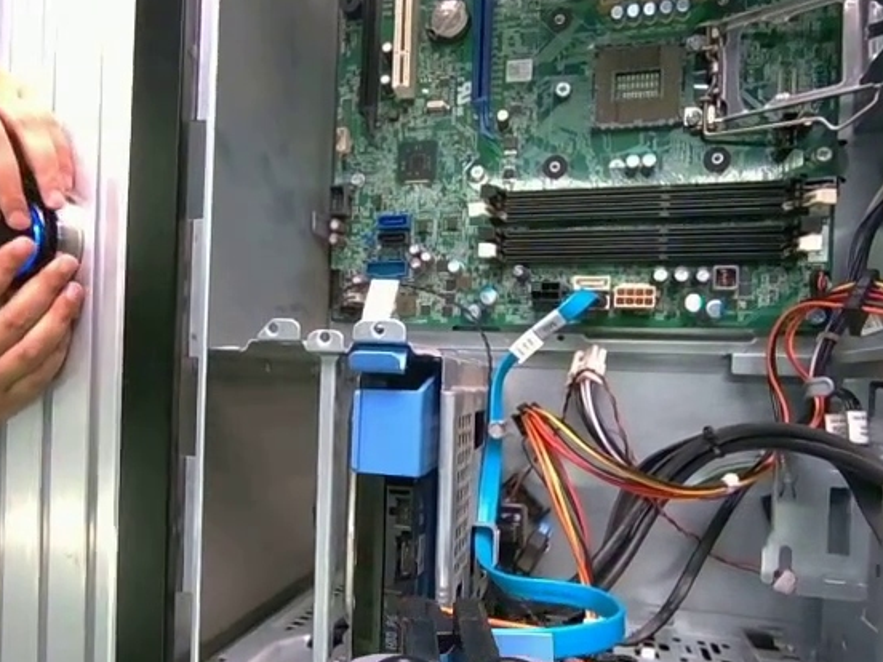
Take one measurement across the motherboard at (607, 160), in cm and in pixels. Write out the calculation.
Actual span ≈ 24.7 cm
Endpoints: (336, 160), (842, 160)
Apparent span = 842 - 336 = 506 px
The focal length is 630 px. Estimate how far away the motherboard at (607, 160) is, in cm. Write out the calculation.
Distance from the camera = focal length · actual span / apparent span = 630 · 24.7 / 506 = 30.8 cm
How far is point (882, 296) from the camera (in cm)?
24.9
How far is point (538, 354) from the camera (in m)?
0.33
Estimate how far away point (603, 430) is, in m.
0.29
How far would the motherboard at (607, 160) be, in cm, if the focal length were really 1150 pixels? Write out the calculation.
Distance from the camera = focal length · actual span / apparent span = 1150 · 24.7 / 506 = 56.1 cm
